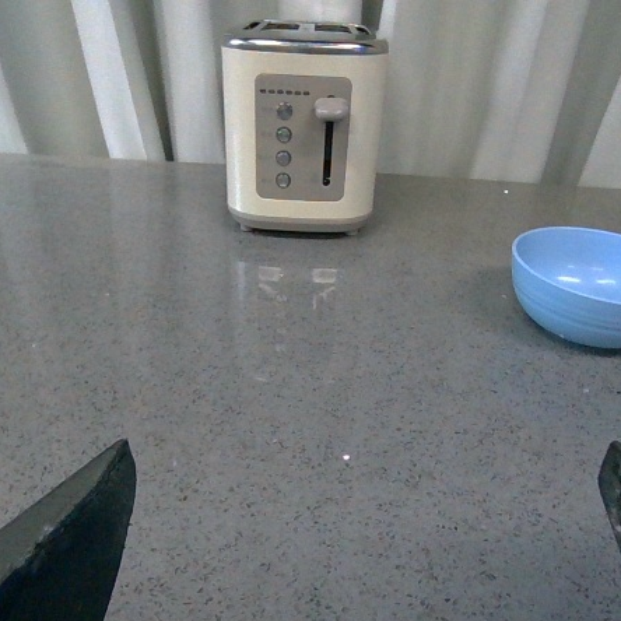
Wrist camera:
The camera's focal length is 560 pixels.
the blue bowl seen at x=607, y=272 left/right of gripper: right
the blue bowl seen at x=607, y=272 forward distance from tips along the tool axis: 35.7cm
